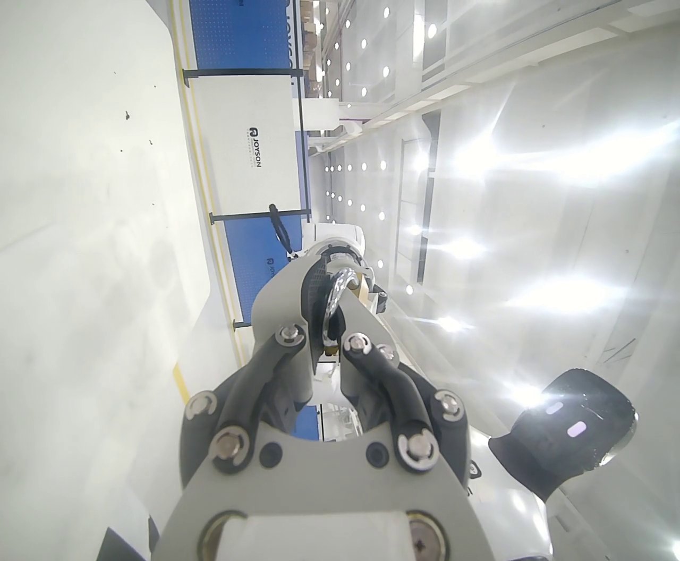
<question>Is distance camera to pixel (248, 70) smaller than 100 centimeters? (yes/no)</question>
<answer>No.</answer>
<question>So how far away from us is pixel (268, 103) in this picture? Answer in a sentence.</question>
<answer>I'd estimate 265 centimeters.</answer>
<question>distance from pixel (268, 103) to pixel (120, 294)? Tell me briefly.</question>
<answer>Just about 305 centimeters.</answer>
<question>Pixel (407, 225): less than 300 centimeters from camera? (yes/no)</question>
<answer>No.</answer>
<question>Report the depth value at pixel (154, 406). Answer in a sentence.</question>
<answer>The camera is 36 centimeters from pixel (154, 406).</answer>
